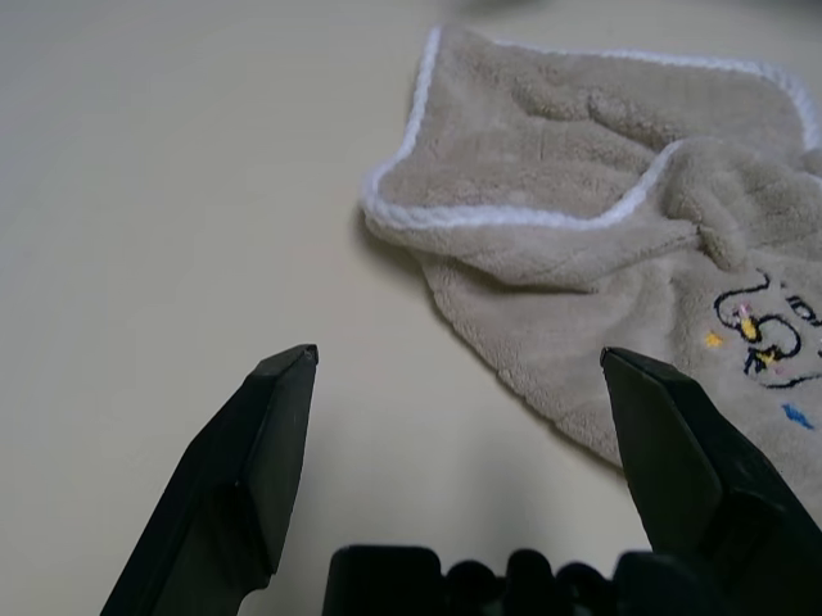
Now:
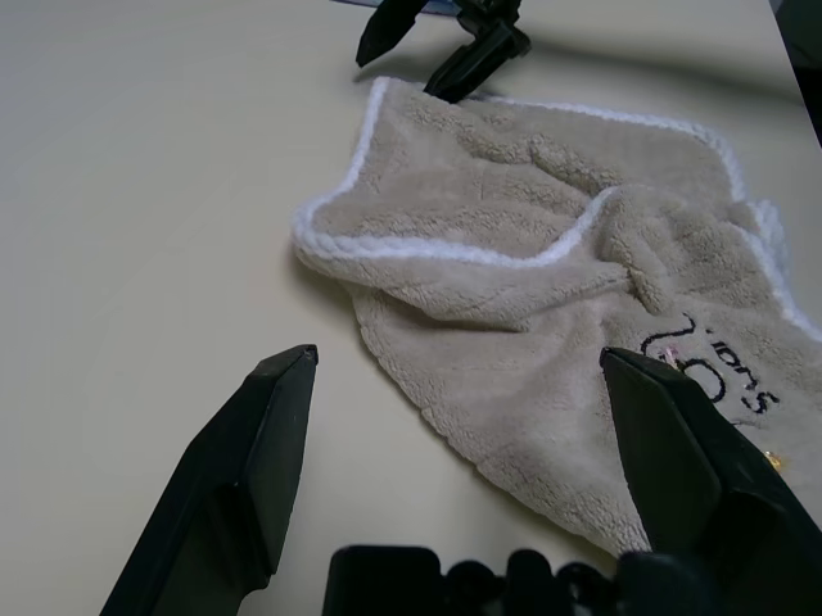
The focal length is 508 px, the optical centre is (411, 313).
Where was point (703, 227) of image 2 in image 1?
[777, 180]
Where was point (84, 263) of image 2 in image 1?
[163, 242]
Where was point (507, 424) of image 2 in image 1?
[584, 383]
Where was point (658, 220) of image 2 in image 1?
[729, 174]
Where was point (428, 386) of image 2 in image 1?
[504, 350]
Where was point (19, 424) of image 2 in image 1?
[130, 395]
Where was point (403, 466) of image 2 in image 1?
[486, 425]
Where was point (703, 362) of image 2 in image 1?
[778, 317]
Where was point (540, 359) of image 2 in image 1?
[611, 320]
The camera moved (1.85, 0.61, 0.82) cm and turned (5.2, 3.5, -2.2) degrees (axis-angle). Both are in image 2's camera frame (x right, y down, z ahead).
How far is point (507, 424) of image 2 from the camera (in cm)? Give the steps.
Match in image 1: (584, 383)
Lens distortion: small
Without the rotation = (584, 383) rotated by (-5.2, -3.5, 2.2) degrees = (549, 435)
Disparity in x = 549 - 507 = 42 px
Pixels from centre = 549 - 411 = 138 px
Depth = (focal length × move right - pixels from centre × move ahead) / disparity = (508 × 1.85 - 138 × 0.82) / 42 = (939.8 - 113.16) / 42 = 826.64 / 42 = 19.7 cm
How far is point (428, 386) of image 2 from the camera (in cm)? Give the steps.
Match in image 1: (504, 350)
Lens distortion: small
Without the rotation = (504, 350) rotated by (-5.2, -3.5, 2.2) degrees = (471, 399)
Disparity in x = 471 - 428 = 43 px
Pixels from centre = 471 - 411 = 60 px
Depth = (focal length × move right - pixels from centre × move ahead) / disparity = (508 × 1.85 - 60 × 0.82) / 43 = (939.8 - 49.2) / 43 = 890.6 / 43 = 20.7 cm
